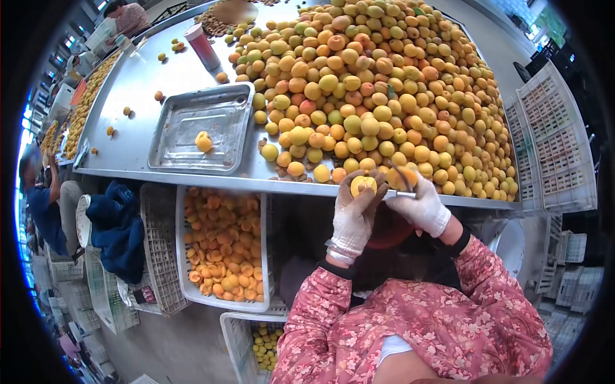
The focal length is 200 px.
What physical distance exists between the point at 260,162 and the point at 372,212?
1.027 ft

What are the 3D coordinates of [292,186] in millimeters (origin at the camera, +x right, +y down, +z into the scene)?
(-49, -11, 422)

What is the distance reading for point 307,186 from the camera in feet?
1.39

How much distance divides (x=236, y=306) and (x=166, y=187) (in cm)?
56.8

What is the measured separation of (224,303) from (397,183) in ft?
2.12

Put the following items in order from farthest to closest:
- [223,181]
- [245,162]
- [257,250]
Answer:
[257,250] → [245,162] → [223,181]

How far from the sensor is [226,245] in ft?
2.00

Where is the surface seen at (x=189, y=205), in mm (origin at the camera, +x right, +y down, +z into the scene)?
(-470, 52, 623)

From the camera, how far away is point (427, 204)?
278mm

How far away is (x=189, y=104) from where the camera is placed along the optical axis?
0.49 m

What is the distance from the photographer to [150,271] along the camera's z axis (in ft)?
1.52

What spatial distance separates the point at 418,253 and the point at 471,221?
15.93 inches

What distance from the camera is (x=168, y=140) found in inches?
18.95

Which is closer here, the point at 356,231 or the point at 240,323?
the point at 356,231

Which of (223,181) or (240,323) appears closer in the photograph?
(223,181)

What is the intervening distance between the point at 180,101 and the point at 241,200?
1.355ft

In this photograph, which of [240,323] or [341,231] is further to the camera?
[240,323]

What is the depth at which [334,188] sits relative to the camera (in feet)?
1.42

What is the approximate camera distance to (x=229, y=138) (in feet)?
1.57

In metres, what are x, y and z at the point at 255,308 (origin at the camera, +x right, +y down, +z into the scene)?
(-0.187, 0.368, 0.519)

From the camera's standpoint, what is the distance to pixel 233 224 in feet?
2.06

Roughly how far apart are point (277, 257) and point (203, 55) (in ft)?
2.60

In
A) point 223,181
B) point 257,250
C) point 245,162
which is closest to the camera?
point 223,181
